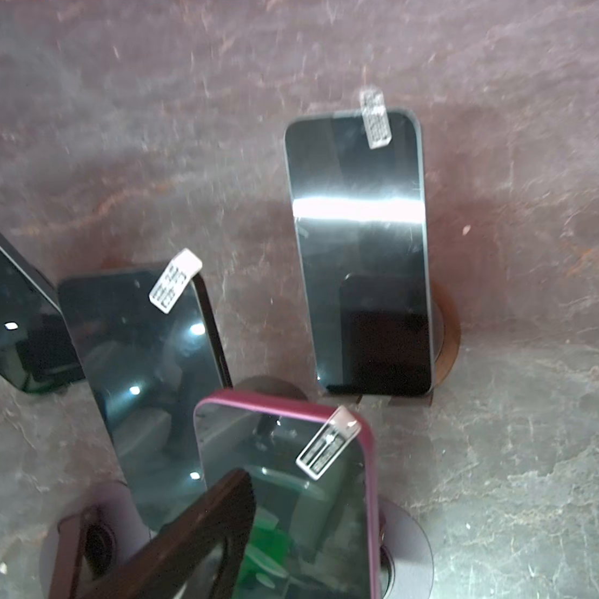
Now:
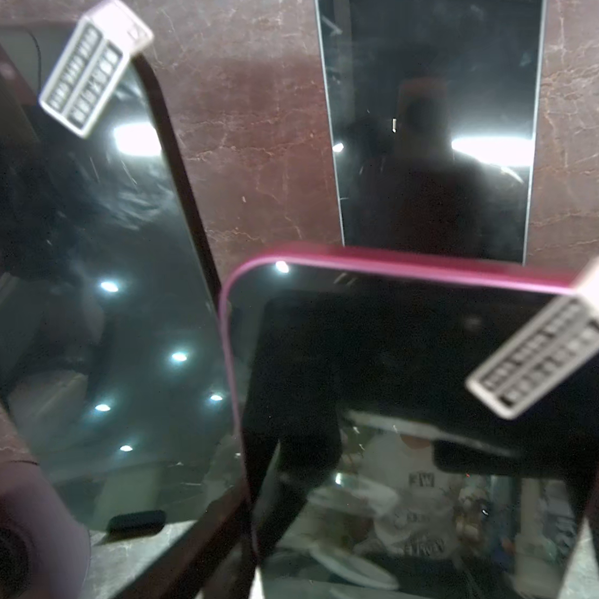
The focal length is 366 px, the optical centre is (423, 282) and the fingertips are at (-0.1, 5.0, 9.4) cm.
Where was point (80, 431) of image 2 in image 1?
[155, 463]
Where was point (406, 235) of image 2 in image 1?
[351, 347]
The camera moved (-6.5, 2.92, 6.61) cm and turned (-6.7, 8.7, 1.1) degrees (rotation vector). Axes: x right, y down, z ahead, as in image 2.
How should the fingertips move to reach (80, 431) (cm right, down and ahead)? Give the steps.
In image 1: (155, 463)
Lens distortion: small, but non-square pixels can throw off triangulation
Estimated depth ~ 11.6 cm
Right of the camera ~ -10.9 cm
Down from the camera ~ 4.4 cm
Offset = (right, down, depth) - fingertips = (-10.9, 4.4, 11.6) - (-0.1, 5.0, 9.4) = (-10.8, -0.6, 2.2) cm
Is that point where the fingertips would close? no
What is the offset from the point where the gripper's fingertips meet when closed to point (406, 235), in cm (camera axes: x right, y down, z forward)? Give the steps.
In image 1: (351, 347)
Lens distortion: small
Corrected for the turn = (351, 347) rotated by (6.7, -8.7, -1.1) degrees = (293, 307)
Shift in x = 293 - 406 = -113 px
Pixels from centre = 293 - 423 = -130 px
Depth = (focal length * move right - pixels from centre * move ahead) / shift = (366 * (-6.5) - (-130) * 6.61) / (-113) = (-2379 - (-859.3)) / (-113) = -1519.7 / (-113) = 13.4 cm
Right of the camera = (x - centre x) * depth / focal length = (406 - 423) * 13.4 / 366 = -0.6 cm
Down from the camera = (y - centre y) * depth / focal length = (235 - 282) * 13.4 / 366 = -1.7 cm
Offset = (right, down, depth) - fingertips = (-0.6, -1.7, 13.4) - (-0.1, 5.0, 9.4) = (-0.5, -6.7, 4.0) cm
Is that point where the fingertips would close? no
